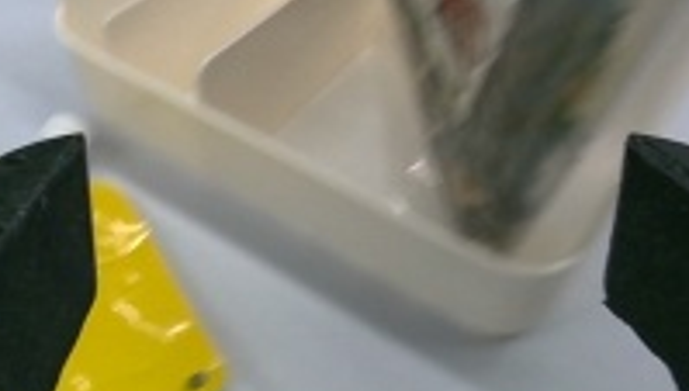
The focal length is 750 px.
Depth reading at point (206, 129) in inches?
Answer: 10 in.
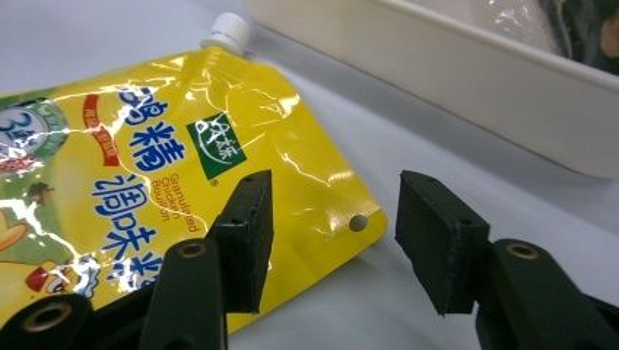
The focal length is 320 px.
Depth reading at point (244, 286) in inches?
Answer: 3 in.
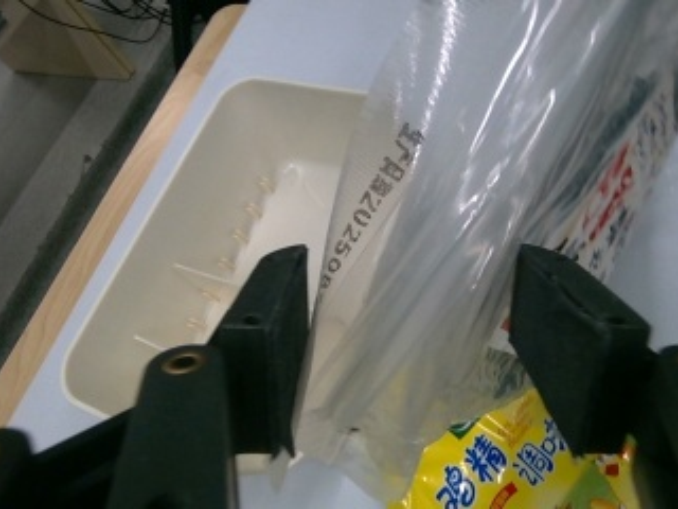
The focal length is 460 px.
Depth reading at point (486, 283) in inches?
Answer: 4 in.
